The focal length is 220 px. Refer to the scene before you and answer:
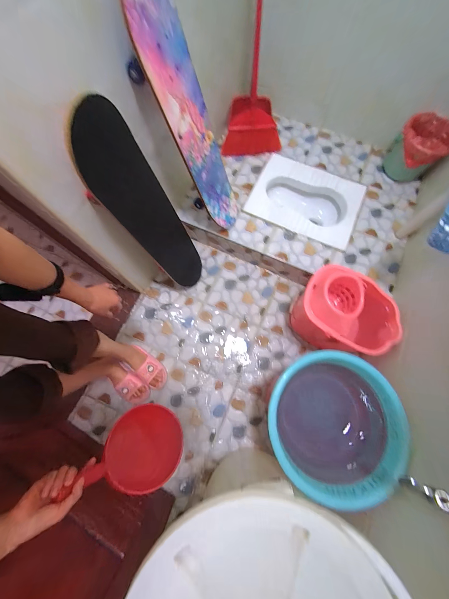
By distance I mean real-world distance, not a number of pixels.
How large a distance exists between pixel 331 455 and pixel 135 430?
59.2 centimetres

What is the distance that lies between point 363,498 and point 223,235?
3.360 feet

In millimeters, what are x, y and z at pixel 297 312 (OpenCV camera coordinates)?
(337, 61, 1008)

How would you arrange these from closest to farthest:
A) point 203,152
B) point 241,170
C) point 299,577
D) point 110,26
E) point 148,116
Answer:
1. point 299,577
2. point 110,26
3. point 148,116
4. point 203,152
5. point 241,170

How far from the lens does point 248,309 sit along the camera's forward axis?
43.75 inches

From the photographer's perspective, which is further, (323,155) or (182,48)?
(323,155)

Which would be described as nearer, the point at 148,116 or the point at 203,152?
the point at 148,116

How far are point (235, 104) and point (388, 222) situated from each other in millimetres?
984

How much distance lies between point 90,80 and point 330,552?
1.19m

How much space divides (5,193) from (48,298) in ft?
2.53

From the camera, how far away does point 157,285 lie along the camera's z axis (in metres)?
1.14

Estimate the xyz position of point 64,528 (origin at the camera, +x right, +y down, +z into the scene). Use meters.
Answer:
(-0.397, 0.566, 0.539)

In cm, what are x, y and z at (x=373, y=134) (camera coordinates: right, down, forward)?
(85.2, -94.5, 124.9)

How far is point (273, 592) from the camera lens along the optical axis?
386mm

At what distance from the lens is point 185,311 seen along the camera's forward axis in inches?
43.33

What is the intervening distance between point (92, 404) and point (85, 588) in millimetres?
591

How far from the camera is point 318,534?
39.1 cm

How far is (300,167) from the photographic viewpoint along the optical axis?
1163mm

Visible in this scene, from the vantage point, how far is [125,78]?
57.9cm

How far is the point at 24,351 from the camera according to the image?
0.54m

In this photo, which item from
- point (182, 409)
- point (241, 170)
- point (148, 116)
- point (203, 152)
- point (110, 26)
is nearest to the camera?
point (110, 26)

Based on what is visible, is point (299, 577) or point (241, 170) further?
point (241, 170)

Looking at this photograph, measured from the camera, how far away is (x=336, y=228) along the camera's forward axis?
3.433 feet
